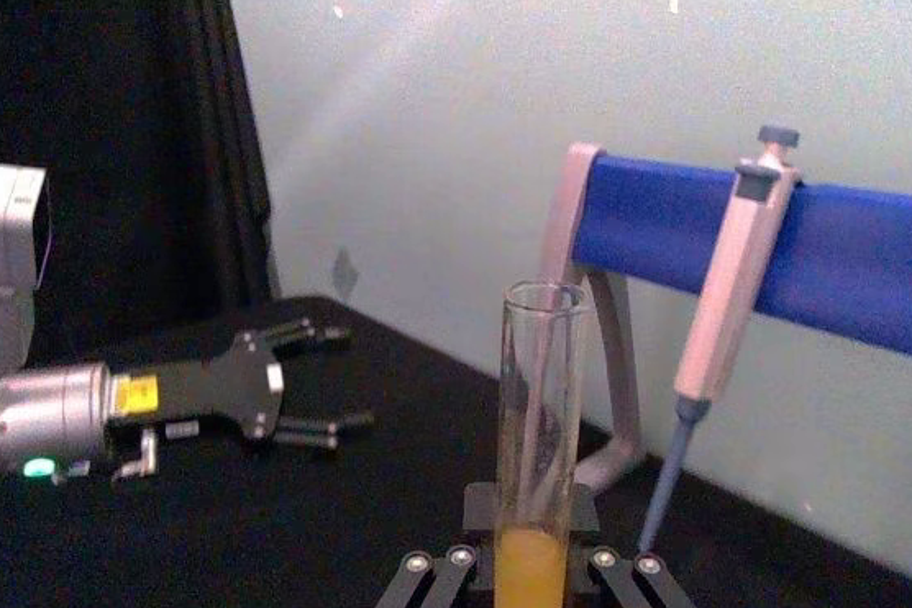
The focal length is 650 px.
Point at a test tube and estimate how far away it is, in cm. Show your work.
Position in the image: (537, 485)
Opposite edges: (497, 455), (574, 460)
Size in pixels = √((574 - 497)² + (460 - 455)²) = 77 px
True size ≈ 1.6 cm
Distance from the camera = focal length · true size / size in pixels = 650 · 1.6 / 77 = 13.5 cm
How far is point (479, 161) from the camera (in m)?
0.64
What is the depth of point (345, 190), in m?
0.83
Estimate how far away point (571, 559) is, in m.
0.14
